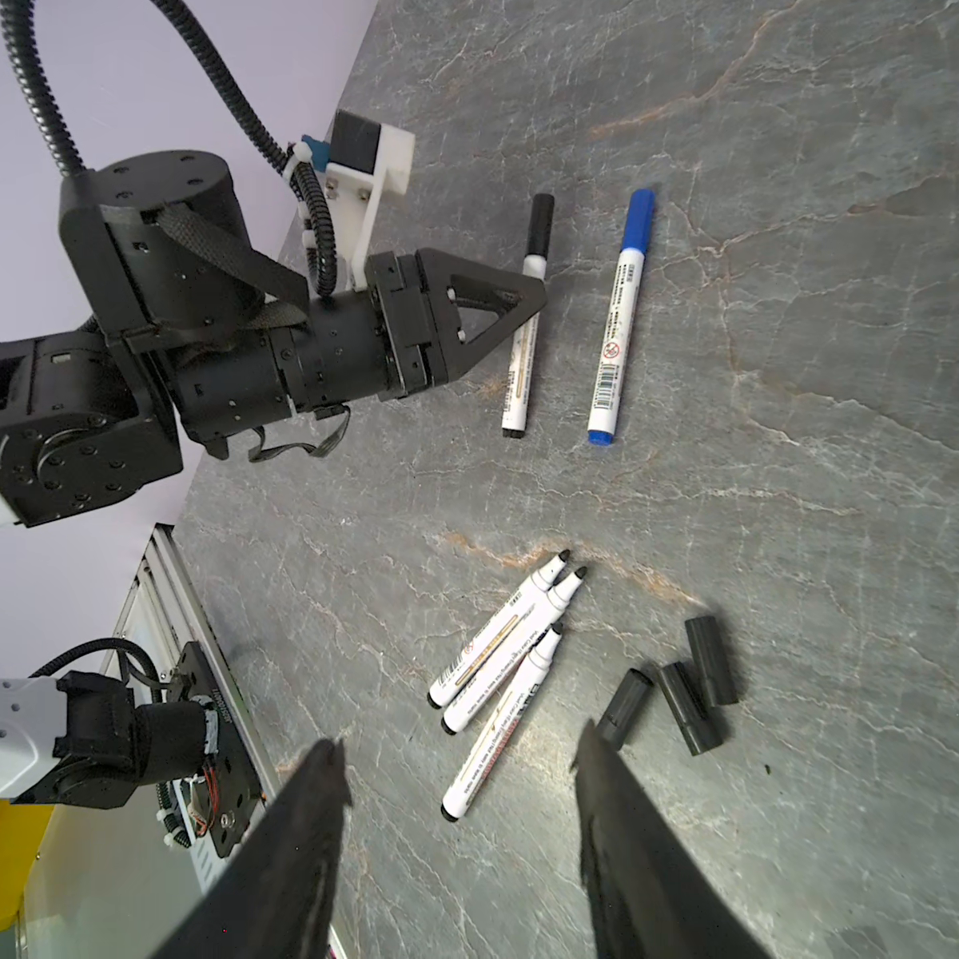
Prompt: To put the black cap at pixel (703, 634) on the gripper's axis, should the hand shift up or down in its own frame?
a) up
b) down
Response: b

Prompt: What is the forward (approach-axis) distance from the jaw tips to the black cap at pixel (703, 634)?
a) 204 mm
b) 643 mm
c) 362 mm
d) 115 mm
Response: d

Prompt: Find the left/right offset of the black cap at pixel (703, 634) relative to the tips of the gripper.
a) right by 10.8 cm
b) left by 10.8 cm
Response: a

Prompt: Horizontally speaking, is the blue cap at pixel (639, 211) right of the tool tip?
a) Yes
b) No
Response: a

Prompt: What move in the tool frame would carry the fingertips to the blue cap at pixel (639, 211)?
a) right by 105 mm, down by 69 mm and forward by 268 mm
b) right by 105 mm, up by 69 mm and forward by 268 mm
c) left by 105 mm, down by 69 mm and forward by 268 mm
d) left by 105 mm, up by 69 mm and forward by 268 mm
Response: b

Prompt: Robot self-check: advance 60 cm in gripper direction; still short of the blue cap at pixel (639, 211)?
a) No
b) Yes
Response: a

